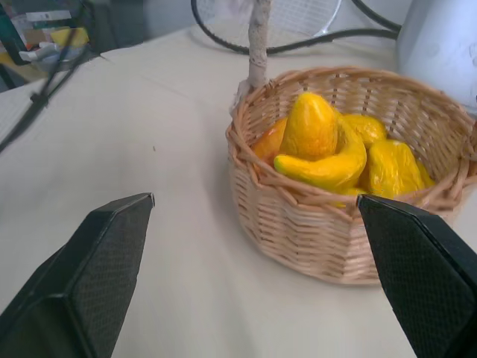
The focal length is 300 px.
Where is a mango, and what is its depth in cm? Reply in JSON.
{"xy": [310, 136], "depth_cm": 23.9}
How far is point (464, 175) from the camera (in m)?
0.19
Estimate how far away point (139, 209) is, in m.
0.09
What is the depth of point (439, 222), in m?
0.07
